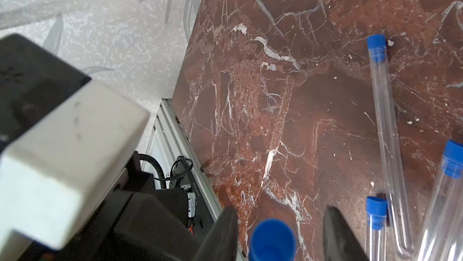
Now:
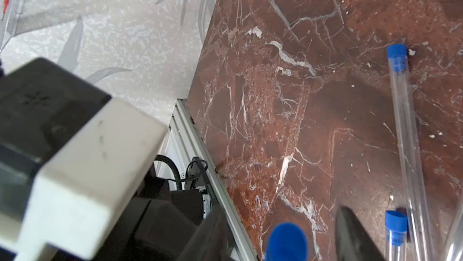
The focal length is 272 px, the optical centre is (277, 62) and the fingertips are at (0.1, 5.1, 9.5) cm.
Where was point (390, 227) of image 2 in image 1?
[371, 212]
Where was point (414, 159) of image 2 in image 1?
[393, 145]
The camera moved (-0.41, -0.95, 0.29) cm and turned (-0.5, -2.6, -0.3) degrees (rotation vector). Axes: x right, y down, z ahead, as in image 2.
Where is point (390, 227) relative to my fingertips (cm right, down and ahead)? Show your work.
In image 1: (371, 212)
Lens distortion: small
With the camera's turn undone = (371, 212) rotated by (0.5, 2.6, 0.3) degrees = (384, 212)
Disparity in y = 212 - 227 = -15 px
Pixels from centre = 212 - 62 = 150 px
Depth = (focal length * move down - pixels from centre * move ahead) / disparity = (272 * (-0.95) - 150 * 0.29) / (-15) = (-258.4 - 43.5) / (-15) = -301.9 / (-15) = 20.1 cm
Right of the camera: about 8.4 cm
Down from the camera: about 11.4 cm
Offset = (right, down, depth) - fingertips = (8.4, 11.4, 20.1) - (0.1, 5.1, 9.5) = (8.3, 6.3, 10.6) cm
Would the fingertips close on that exact spot? no
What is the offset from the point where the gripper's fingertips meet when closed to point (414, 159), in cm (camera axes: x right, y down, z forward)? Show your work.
In image 1: (393, 145)
Lens distortion: small
With the camera's turn undone = (393, 145) rotated by (0.5, 2.6, 0.3) degrees = (407, 145)
Disparity in y = 145 - 159 = -14 px
Pixels from centre = 145 - 62 = 83 px
Depth = (focal length * move down - pixels from centre * move ahead) / disparity = (272 * (-0.95) - 83 * 0.29) / (-14) = (-258.4 - 24.07) / (-14) = -282.47 / (-14) = 20.2 cm
Right of the camera: about 10.3 cm
Down from the camera: about 6.7 cm
Offset = (right, down, depth) - fingertips = (10.3, 6.7, 20.2) - (0.1, 5.1, 9.5) = (10.2, 1.6, 10.7) cm
Would the fingertips close on that exact spot? no
